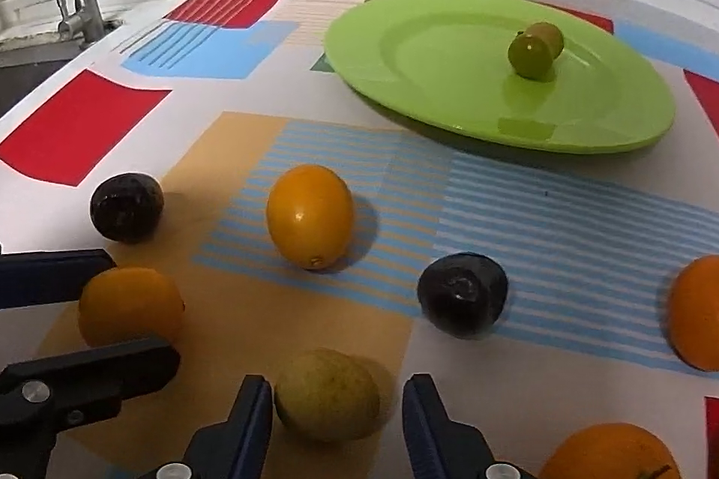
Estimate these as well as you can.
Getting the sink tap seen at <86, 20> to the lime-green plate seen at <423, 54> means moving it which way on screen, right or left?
right
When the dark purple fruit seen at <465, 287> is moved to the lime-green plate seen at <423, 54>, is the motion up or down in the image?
up
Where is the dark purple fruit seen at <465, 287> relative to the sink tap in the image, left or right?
right
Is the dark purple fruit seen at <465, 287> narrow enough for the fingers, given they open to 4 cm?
yes
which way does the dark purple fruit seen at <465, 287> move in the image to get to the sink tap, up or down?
up
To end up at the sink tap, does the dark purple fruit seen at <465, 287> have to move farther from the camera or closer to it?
farther
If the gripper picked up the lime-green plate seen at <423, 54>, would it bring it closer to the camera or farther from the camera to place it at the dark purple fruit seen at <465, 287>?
closer
